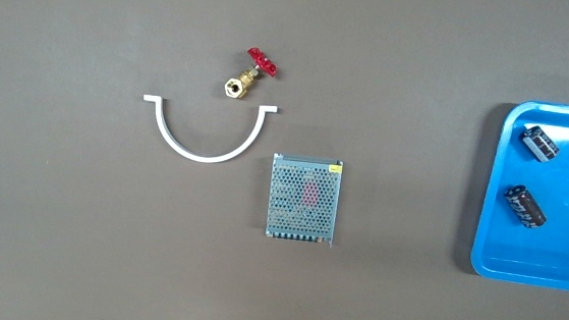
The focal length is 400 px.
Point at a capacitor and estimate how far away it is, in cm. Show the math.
Pixel: (525, 204)
Edge pixels: (511, 186), (538, 226)
Span in the image = √((538 − 511)² + (226 − 186)²) = 48 px
True span ≈ 6.8 cm
Distance = focal length × true span ÷ span in the image = 400 × 6.8 ÷ 48 = 56.7 cm
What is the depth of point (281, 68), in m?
0.585
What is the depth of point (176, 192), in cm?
62.5
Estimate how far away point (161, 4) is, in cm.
57.8
